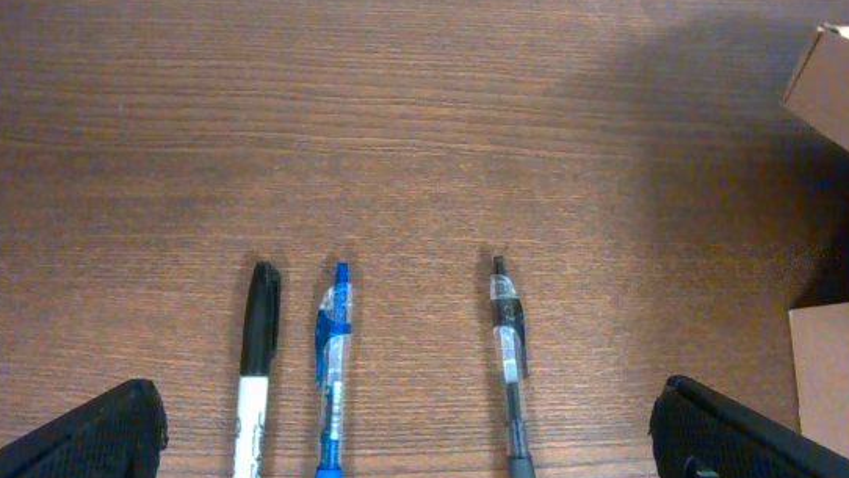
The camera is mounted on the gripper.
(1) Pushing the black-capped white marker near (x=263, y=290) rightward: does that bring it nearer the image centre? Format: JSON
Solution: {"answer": "yes"}
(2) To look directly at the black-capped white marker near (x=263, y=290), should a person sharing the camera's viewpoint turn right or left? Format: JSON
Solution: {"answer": "left"}
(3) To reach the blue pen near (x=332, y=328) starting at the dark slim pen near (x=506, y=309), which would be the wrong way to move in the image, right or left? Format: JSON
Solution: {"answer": "right"}
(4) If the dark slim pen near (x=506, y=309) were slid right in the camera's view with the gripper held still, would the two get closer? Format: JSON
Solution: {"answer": "no"}
